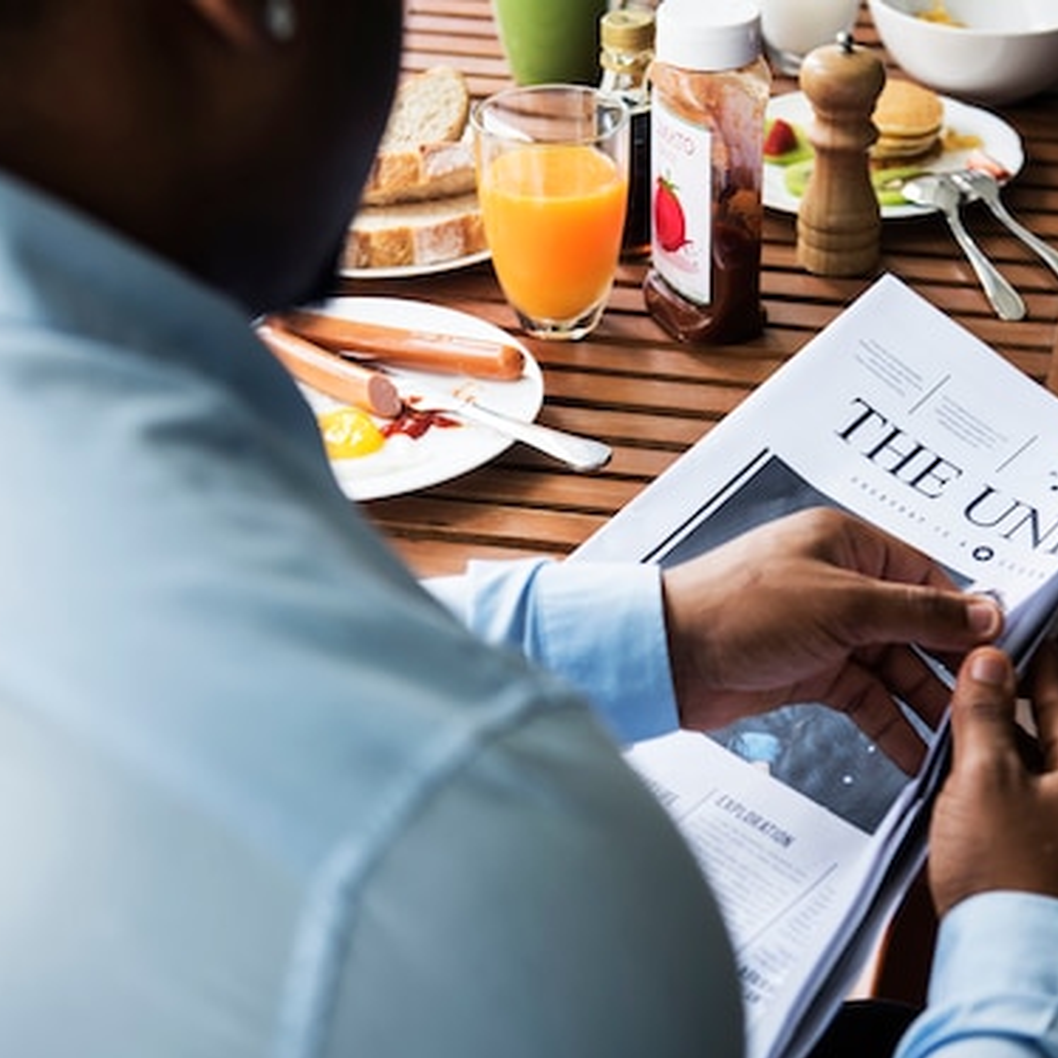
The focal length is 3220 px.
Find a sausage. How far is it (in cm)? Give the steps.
Location: (405, 346)
Opposite edges: (267, 318), (521, 366)
Size in pixels = √((521 − 267)² + (366 − 318)²) = 258 px
True size ≈ 14.6 cm
Depth = focal length × true size / size in pixels = 3220 × 14.6 / 258 = 182.2 cm
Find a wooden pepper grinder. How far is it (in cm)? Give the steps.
Location: (841, 162)
Opposite edges: (838, 272), (844, 35)
Size in pixels = √((844 − 838)² + (272 − 35)²) = 237 px
True size ≈ 14.0 cm
Depth = focal length × true size / size in pixels = 3220 × 14.0 / 237 = 190.2 cm
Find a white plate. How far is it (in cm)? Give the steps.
Location: (940, 162)
Opposite edges: (762, 171), (1019, 140)
Size in pixels = √((1019 − 762)² + (171 − 140)²) = 259 px
True size ≈ 16.7 cm
Depth = focal length × true size / size in pixels = 3220 × 16.7 / 259 = 207.6 cm
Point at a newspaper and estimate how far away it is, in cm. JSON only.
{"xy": [963, 510], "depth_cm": 167.2}
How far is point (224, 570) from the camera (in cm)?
111.5
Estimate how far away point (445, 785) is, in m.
1.11
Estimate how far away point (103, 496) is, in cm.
111.6
